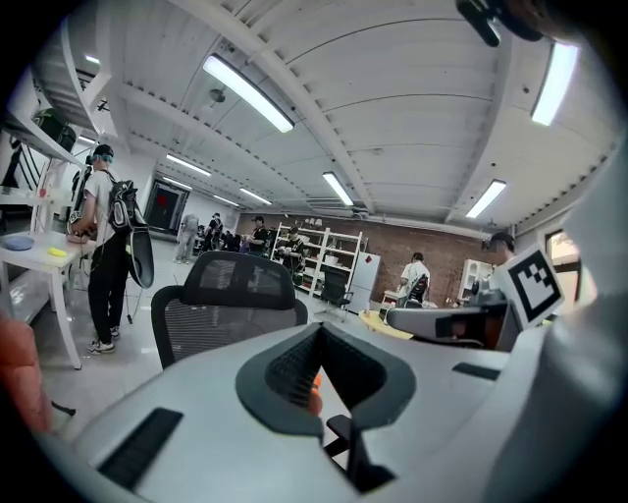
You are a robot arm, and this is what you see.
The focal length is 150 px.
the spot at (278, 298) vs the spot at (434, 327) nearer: spot at (434, 327)
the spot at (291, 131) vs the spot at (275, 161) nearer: spot at (291, 131)
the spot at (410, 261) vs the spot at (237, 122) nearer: spot at (237, 122)
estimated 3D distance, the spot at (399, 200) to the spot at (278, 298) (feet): 11.9
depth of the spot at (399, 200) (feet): 10.3
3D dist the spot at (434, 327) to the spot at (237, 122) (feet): 10.2
